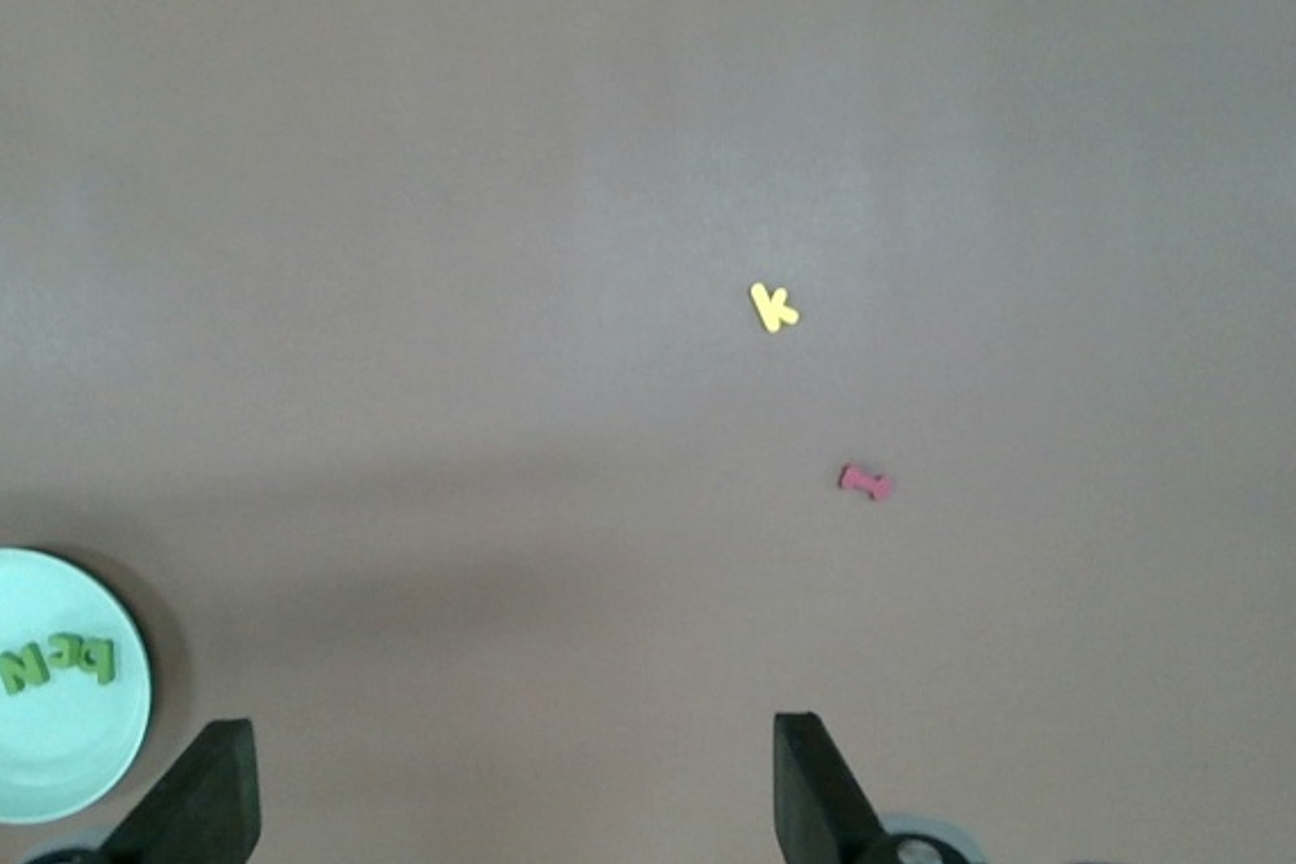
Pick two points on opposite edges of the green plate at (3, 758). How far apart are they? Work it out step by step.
True size ≈ 20.0 cm
Opposite edges: (13, 549), (13, 824)
Size in the image = 824 - 549 = 275 px
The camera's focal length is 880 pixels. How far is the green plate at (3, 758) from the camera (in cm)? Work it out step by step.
Depth = focal length · true size / size in the image = 880 · 20.0 / 275 = 64.0 cm
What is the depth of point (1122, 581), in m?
0.602
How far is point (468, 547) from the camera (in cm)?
61.9
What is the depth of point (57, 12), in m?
0.603
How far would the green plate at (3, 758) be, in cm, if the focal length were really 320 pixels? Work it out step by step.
Depth = focal length · true size / size in the image = 320 · 20.0 / 275 = 23.3 cm
